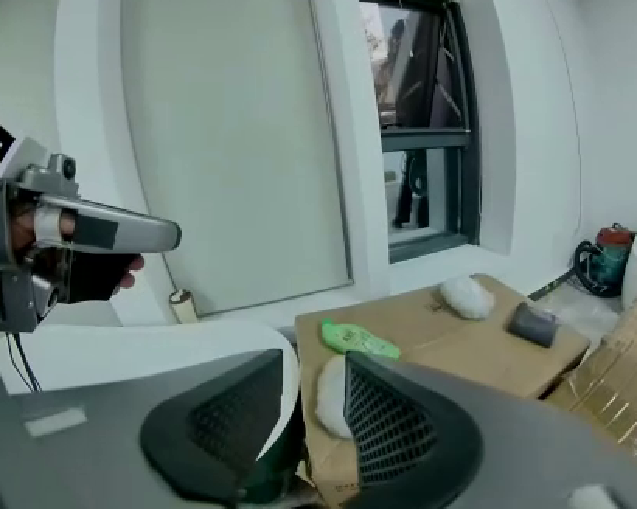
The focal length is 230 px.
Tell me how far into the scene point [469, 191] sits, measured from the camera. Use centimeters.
123 centimeters

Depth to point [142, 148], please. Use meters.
0.75 meters

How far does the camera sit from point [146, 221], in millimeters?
155 millimeters

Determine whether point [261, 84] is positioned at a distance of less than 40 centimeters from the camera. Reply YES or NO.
NO

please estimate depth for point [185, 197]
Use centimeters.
85 centimeters

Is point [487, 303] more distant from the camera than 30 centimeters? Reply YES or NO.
YES

